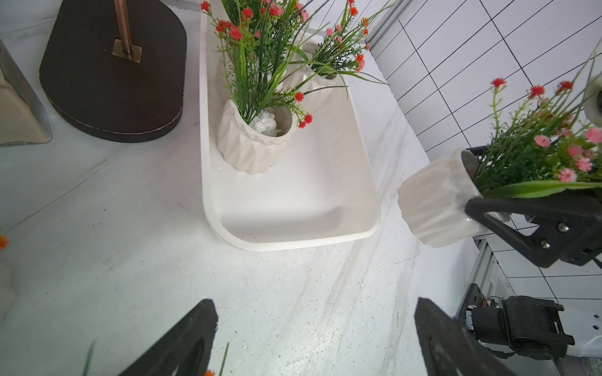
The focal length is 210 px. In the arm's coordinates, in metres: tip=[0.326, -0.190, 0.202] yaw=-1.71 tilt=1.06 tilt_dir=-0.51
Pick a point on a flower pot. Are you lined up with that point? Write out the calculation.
Flower pot: pixel (433, 201)
Going straight down, the gripper lands at: (219, 307)
Gap right in the image ≈ 0.168 m
Gap up in the image ≈ 0.095 m
Image right, in the arm's axes = (cos(yaw), sin(yaw)) = (cos(-1.71), sin(-1.71)) = (-0.139, -0.990)
Image up, in the arm's axes = (-sin(yaw), cos(yaw)) = (0.990, -0.139)
Move = gap right × image right + gap up × image up = 0.168 × (-0.139, -0.990) + 0.095 × (0.990, -0.139) = (0.071, -0.180) m
Goal = tip + move = (0.326, -0.190) + (0.071, -0.180) = (0.397, -0.370) m
Distance to move = √(0.071² + (-0.180)²) = 0.193 m
Lined up (within 0.02 m)? 0.193 ≥ 0.02, so no
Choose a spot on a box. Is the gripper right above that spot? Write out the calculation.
Box: pixel (293, 242)
Going straight down, the gripper lands at: (219, 307)
Gap right in the image ≈ 0.050 m
Gap up in the image ≈ 0.057 m
Image right, in the arm's axes = (cos(yaw), sin(yaw)) = (cos(-1.71), sin(-1.71)) = (-0.139, -0.990)
Image up, in the arm's axes = (-sin(yaw), cos(yaw)) = (0.990, -0.139)
Move = gap right × image right + gap up × image up = 0.050 × (-0.139, -0.990) + 0.057 × (0.990, -0.139) = (0.049, -0.057) m
Goal = tip + move = (0.326, -0.190) + (0.049, -0.057) = (0.375, -0.247) m
Distance to move = √(0.049² + (-0.057)²) = 0.075 m
Lined up (within 0.02 m)? 0.075 ≥ 0.02, so no
